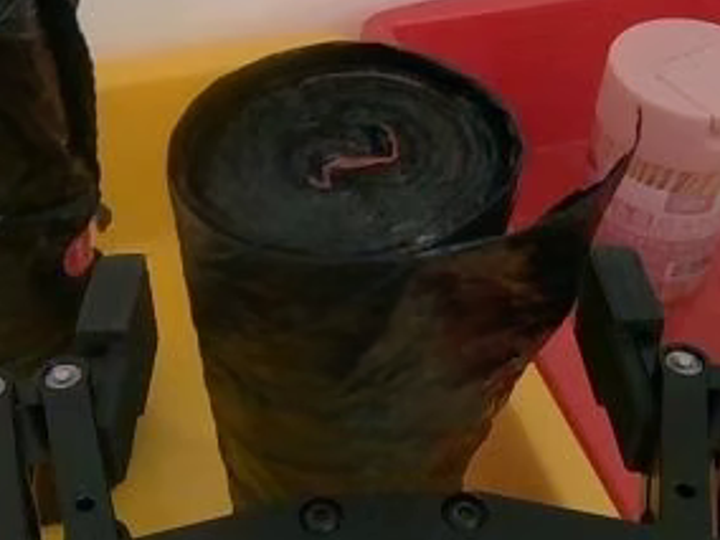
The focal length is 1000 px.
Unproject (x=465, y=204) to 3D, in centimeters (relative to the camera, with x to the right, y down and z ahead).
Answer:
(1.4, -0.9, 13.3)

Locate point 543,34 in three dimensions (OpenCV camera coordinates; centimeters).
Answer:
(6.8, -8.8, 36.9)

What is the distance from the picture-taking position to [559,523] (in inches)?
4.65

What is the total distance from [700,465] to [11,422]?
0.099 m

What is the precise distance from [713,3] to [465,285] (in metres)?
0.306

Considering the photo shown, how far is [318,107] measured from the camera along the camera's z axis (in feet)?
0.479

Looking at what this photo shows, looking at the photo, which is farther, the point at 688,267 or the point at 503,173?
the point at 688,267

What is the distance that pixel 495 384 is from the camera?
0.163 meters

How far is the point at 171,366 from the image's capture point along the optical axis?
12.69 inches

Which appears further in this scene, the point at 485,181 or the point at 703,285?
the point at 703,285

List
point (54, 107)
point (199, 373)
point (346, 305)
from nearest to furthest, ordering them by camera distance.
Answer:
point (346, 305) → point (54, 107) → point (199, 373)

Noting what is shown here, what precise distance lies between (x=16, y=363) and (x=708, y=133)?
0.202 metres

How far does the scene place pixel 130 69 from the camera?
31.2 cm

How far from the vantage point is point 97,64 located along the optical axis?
0.311 m

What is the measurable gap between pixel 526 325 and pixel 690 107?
16.2cm

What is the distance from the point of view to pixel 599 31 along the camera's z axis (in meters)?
0.377

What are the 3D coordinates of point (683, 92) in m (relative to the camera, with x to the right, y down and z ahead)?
(0.096, -0.053, 0.296)

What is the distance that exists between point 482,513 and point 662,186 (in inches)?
8.36

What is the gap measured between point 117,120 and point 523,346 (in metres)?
0.194

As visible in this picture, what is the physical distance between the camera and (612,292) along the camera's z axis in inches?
6.45

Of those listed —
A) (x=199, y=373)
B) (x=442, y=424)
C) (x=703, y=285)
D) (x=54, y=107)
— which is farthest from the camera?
(x=703, y=285)

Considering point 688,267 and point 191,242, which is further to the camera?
point 688,267

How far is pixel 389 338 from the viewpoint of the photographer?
5.22 inches
